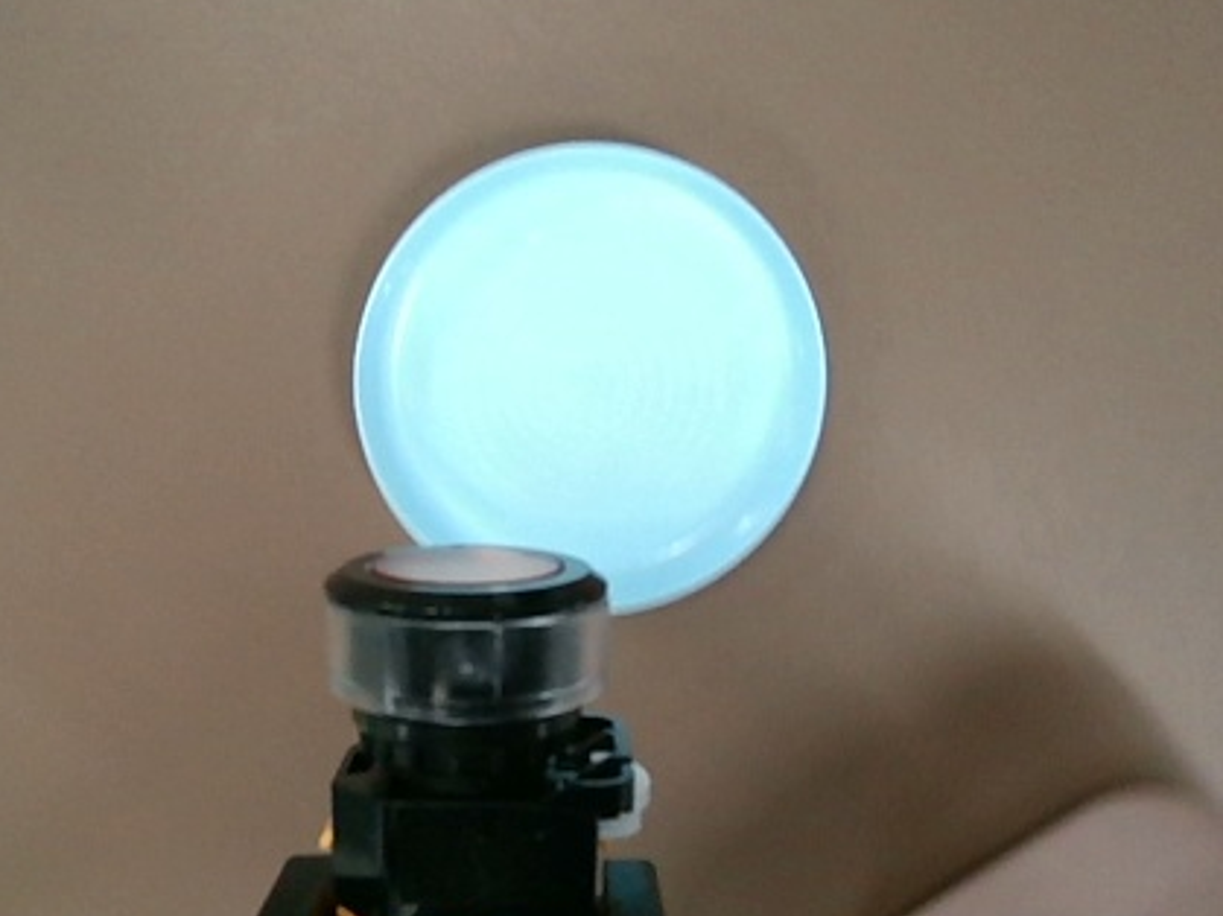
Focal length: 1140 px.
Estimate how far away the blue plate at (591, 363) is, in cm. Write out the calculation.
Actual span: about 18.5 cm
Opposite edges: (372, 288), (816, 443)
Span in the image = sqrt((816 - 372)^2 + (443 - 288)^2) = 470 px
Distance = focal length * actual span / span in the image = 1140 * 18.5 / 470 = 44.9 cm
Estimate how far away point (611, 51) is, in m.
0.43
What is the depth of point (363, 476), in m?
0.48
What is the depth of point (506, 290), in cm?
44.8
